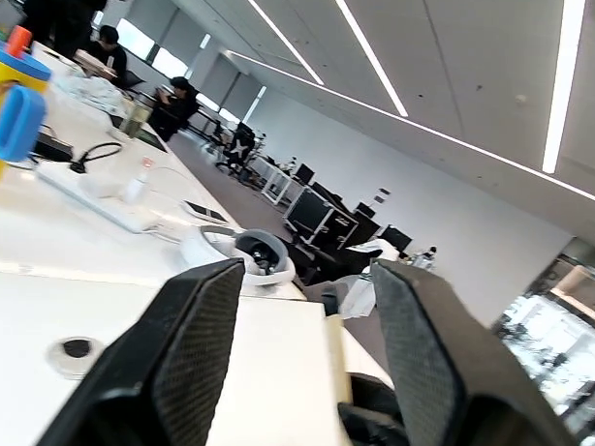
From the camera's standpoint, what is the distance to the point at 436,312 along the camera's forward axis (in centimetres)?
6.0

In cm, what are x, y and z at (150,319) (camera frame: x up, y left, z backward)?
(-2.0, 3.1, -6.0)

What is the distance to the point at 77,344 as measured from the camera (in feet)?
1.013

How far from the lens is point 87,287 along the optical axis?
396 millimetres

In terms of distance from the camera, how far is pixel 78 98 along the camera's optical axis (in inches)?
51.95

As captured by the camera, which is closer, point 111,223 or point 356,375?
point 356,375

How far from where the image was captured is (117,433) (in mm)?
47

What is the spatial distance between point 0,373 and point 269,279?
1.452 ft

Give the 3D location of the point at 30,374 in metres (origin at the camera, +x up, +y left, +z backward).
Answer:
(-0.138, 0.242, -0.258)

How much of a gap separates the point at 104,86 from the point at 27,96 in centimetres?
130.6

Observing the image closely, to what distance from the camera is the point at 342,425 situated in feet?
0.520

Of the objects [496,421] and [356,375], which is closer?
[496,421]

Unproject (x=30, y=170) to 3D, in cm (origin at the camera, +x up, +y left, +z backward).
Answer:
(9.9, 51.0, -58.1)

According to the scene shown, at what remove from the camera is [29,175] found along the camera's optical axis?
1.862 feet

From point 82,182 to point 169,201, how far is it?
0.958 feet

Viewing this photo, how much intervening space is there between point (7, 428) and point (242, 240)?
56.9 cm

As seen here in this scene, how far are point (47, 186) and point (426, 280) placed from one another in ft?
2.352

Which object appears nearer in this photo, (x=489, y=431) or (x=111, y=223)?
(x=489, y=431)

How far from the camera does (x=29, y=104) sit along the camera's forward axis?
1.269 ft

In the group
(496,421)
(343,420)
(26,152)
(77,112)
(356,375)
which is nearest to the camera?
(496,421)

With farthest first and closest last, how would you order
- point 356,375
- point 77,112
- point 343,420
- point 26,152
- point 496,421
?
point 77,112 → point 26,152 → point 356,375 → point 343,420 → point 496,421

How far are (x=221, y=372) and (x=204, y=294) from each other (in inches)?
0.99

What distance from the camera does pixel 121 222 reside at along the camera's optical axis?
1.943ft
